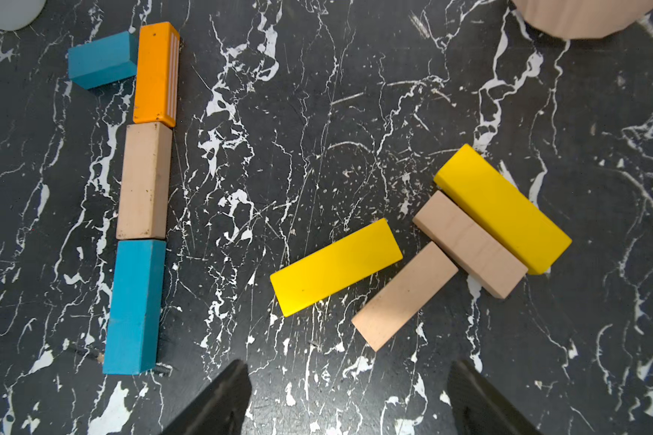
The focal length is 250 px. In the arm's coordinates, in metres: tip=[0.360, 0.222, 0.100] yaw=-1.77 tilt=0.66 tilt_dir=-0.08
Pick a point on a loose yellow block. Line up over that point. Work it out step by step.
Loose yellow block: pixel (334, 268)
Where the gripper would land: (362, 332)
Gap right in the image: about -0.018 m
Gap up in the image: about 0.039 m
Image right, in the arm's axes = (cos(yaw), sin(yaw)) = (cos(-1.77), sin(-1.77)) = (-0.198, -0.980)
Image up, in the arm's axes = (-sin(yaw), cos(yaw)) = (0.980, -0.198)
Move = gap right * image right + gap up * image up = -0.018 * (-0.198, -0.980) + 0.039 * (0.980, -0.198) = (0.042, 0.010) m
New position = tip + move = (0.360, 0.222) + (0.042, 0.010) = (0.402, 0.232) m
Distance to move = sqrt(0.042^2 + 0.010^2) = 0.043 m
Already lined up (within 0.02 m)? 0.043 >= 0.02, so no
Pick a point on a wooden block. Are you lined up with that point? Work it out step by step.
Wooden block: pixel (143, 180)
Where the gripper would land: (362, 332)
Gap right in the image: about -0.171 m
Gap up in the image: about 0.103 m
Image right, in the arm's axes = (cos(yaw), sin(yaw)) = (cos(-1.77), sin(-1.77)) = (-0.198, -0.980)
Image up, in the arm's axes = (-sin(yaw), cos(yaw)) = (0.980, -0.198)
Move = gap right * image right + gap up * image up = -0.171 * (-0.198, -0.980) + 0.103 * (0.980, -0.198) = (0.135, 0.147) m
New position = tip + move = (0.360, 0.222) + (0.135, 0.147) = (0.495, 0.369) m
Distance to move = sqrt(0.135^2 + 0.147^2) = 0.200 m
Lined up (within 0.02 m)? 0.200 >= 0.02, so no
